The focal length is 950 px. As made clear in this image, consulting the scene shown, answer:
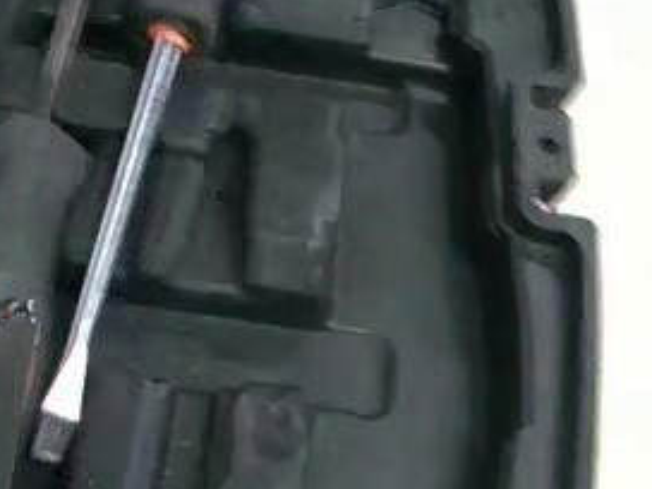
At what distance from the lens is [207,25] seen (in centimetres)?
21.7

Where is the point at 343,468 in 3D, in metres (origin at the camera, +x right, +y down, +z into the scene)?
(0.003, 0.042, 0.180)

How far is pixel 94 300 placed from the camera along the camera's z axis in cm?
18.2

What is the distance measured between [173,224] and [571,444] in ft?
0.29

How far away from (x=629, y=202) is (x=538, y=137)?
0.03 m

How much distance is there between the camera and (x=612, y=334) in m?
0.21

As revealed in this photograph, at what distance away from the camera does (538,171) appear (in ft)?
0.68

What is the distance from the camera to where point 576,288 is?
0.634ft

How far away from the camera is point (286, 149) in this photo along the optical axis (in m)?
0.21

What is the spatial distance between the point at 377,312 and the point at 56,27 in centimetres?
9.8

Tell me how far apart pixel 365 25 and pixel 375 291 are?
0.228 feet

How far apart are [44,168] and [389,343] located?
7.9cm

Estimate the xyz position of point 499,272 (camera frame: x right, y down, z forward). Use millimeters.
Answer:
(36, 6, 201)

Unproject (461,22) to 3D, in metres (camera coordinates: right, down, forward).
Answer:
(0.033, -0.054, 0.234)

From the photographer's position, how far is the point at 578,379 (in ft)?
0.59

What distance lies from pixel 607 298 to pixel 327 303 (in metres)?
0.07

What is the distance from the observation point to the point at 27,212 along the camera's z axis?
0.614 feet

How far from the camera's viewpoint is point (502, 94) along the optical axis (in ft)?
0.73
